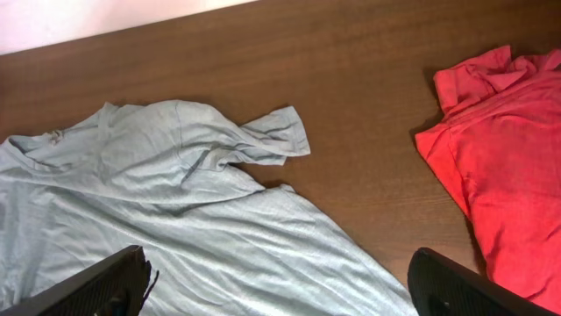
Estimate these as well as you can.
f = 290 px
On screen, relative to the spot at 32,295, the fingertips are higher.
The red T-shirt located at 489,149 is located 37.4 centimetres from the end effector's fingertips.
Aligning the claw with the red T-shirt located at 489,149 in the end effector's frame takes 26.4 centimetres right and 6.7 centimetres down.
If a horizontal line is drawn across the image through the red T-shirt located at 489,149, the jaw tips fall below it.
